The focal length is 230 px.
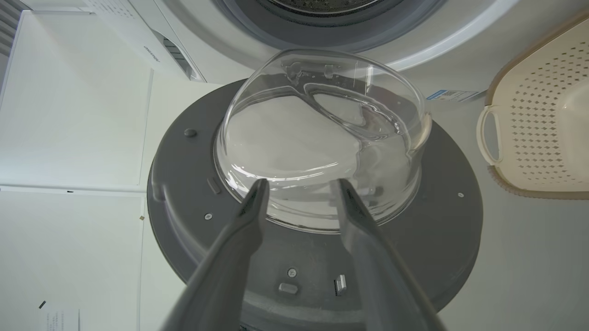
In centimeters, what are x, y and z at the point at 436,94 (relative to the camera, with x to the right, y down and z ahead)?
(29.3, -18.2, 45.1)

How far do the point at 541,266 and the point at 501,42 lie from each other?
1.367 feet

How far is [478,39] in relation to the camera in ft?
1.017

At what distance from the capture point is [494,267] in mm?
509

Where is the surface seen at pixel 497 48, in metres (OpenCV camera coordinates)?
(0.299, -0.197, 0.314)

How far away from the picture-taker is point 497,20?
0.896 ft

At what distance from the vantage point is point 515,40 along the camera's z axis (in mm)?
289

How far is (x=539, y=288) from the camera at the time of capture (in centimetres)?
39.8

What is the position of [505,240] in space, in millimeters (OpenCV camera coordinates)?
(483, 132, 494)

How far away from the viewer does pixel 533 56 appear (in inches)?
11.82

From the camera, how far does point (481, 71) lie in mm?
364

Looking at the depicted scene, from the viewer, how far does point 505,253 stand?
1.602ft

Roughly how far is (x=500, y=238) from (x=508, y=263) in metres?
0.058

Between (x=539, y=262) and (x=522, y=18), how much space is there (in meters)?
0.434

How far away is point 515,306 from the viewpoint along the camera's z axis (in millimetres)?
439
